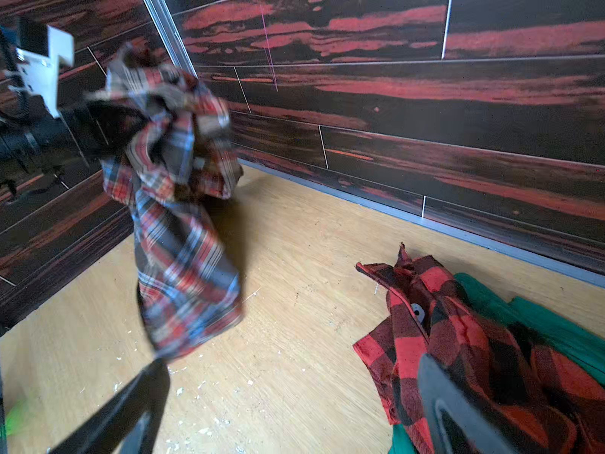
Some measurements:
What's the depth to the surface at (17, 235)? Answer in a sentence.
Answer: The camera is separated from the surface at (17, 235) by 22.1 inches.
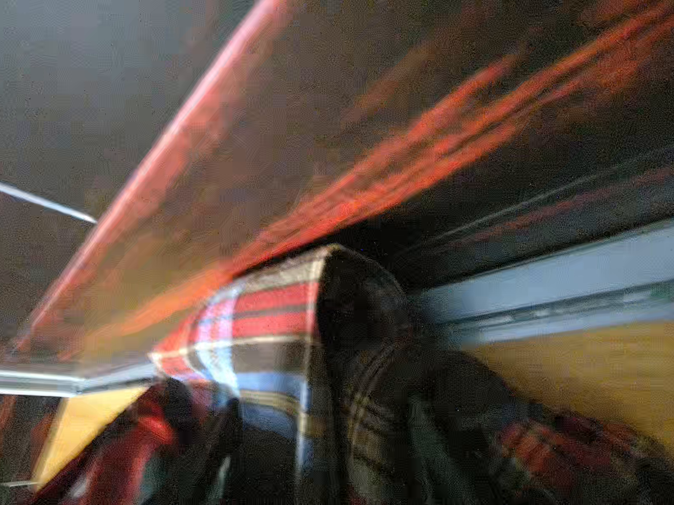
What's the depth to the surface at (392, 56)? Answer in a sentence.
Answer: The camera is separated from the surface at (392, 56) by 2.6 inches.
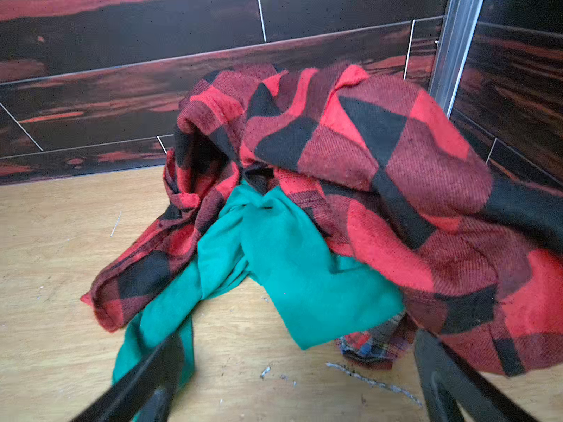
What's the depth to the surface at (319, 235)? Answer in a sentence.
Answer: The camera is separated from the surface at (319, 235) by 6.6 inches.
